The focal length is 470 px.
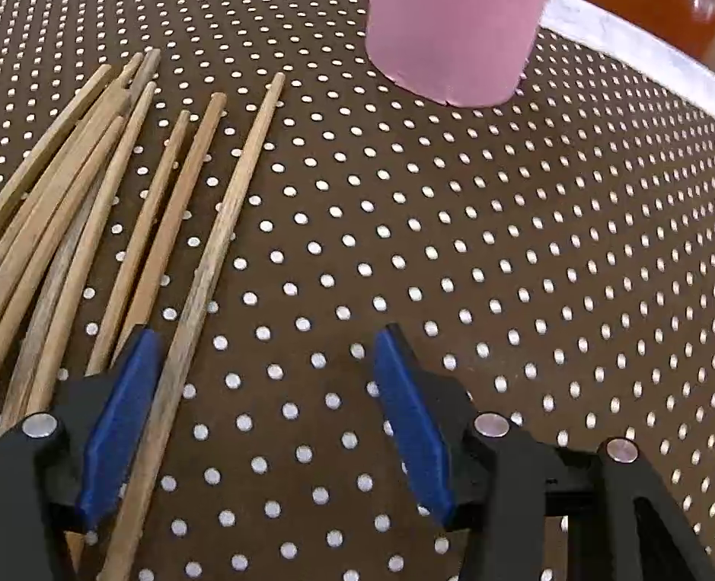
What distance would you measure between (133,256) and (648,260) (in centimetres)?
19.1

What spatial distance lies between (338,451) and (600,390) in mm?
86

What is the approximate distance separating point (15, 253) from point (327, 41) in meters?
0.171

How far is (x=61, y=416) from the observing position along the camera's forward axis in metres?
0.074

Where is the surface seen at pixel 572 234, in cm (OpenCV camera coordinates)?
(8.4, -1.8, 16.8)

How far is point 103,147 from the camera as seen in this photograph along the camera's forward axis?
145 millimetres

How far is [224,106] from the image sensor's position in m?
0.170

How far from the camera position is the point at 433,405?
0.305 feet

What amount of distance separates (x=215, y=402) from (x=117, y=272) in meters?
0.052

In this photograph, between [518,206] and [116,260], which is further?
[518,206]

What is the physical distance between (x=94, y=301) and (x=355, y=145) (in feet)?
0.359

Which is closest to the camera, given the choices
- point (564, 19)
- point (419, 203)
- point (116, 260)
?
point (116, 260)

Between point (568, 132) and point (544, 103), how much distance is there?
20 mm

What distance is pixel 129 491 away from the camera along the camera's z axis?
0.100 metres

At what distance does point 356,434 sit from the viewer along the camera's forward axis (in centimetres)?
12.1

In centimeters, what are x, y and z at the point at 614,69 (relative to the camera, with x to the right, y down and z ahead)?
(17.3, -12.9, 24.6)

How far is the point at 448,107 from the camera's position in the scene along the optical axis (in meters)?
0.193

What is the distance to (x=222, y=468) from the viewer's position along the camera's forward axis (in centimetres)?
11.1

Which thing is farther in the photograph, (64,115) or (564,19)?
(564,19)

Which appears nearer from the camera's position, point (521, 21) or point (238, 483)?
point (238, 483)

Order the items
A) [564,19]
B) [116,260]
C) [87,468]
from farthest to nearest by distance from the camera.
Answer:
[564,19] > [116,260] > [87,468]

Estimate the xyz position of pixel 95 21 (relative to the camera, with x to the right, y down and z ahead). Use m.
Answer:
(-0.139, -0.145, 0.195)

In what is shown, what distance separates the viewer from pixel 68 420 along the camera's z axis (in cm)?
7.4
